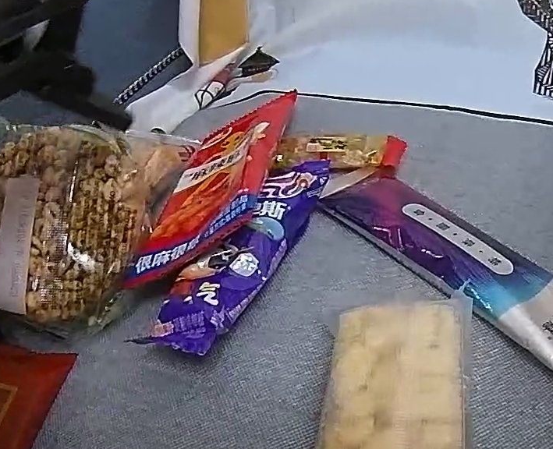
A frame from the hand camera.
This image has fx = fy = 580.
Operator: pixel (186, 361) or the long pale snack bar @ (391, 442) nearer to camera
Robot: the long pale snack bar @ (391, 442)
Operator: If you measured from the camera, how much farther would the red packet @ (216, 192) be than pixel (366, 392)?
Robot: roughly 11.4 cm
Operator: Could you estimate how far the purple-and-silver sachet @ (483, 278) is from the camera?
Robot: roughly 20.0 cm
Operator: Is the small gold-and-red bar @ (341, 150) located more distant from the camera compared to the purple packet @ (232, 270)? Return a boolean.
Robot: true
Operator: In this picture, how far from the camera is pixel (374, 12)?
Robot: roughly 41.8 cm
